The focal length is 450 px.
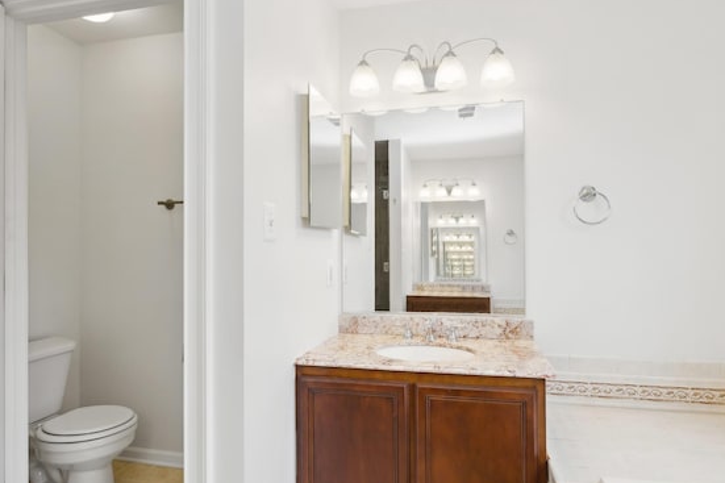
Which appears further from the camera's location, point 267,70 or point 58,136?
point 58,136

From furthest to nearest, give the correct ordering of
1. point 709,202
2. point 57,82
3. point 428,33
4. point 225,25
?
point 57,82
point 428,33
point 709,202
point 225,25

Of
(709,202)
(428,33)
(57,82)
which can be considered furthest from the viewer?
(57,82)

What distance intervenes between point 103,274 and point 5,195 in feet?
4.06

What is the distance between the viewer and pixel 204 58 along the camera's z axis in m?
1.34

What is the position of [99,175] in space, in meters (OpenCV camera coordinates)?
(-1.58, -0.39, 2.78)

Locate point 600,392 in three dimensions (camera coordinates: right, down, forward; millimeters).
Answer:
(1052, 668, 1924)

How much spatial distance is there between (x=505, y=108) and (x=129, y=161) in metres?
2.15

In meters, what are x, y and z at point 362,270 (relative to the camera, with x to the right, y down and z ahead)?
(0.00, 0.15, 2.28)

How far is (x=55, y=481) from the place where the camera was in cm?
225

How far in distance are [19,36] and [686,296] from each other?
2781mm

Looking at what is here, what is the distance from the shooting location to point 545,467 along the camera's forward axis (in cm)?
144

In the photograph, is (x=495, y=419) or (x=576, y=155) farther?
(x=576, y=155)

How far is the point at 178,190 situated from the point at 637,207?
7.83 ft

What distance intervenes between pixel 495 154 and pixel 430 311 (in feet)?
2.66

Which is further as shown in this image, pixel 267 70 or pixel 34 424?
pixel 34 424

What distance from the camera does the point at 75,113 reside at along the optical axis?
9.09 ft

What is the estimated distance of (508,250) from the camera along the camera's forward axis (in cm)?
210

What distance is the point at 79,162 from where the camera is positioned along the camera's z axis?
279 centimetres

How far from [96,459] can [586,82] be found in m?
2.83

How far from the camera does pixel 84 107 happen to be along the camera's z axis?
2.80 metres

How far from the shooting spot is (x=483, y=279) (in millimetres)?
2131

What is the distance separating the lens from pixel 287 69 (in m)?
1.69
